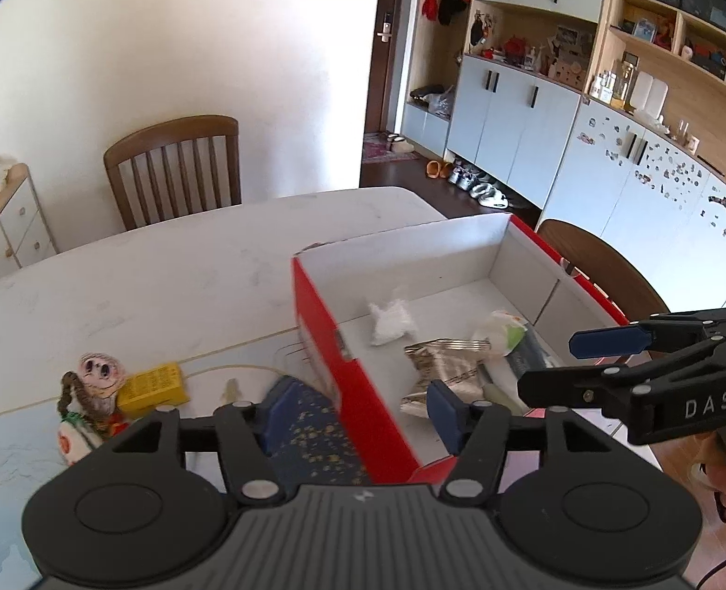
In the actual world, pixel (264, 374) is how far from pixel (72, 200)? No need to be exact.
45 inches
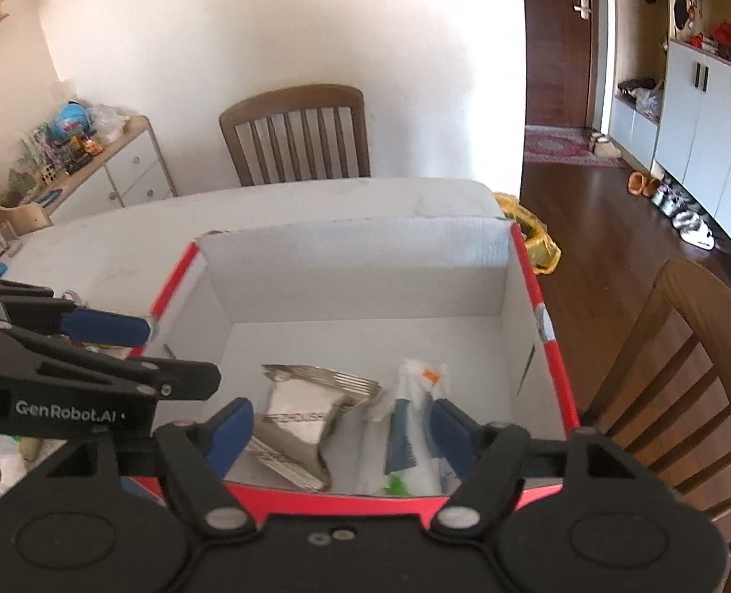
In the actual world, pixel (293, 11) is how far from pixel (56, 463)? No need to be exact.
50 inches
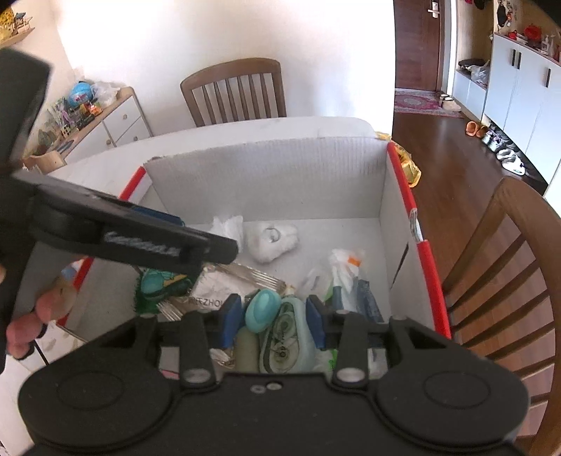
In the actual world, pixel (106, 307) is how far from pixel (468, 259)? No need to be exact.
24 inches
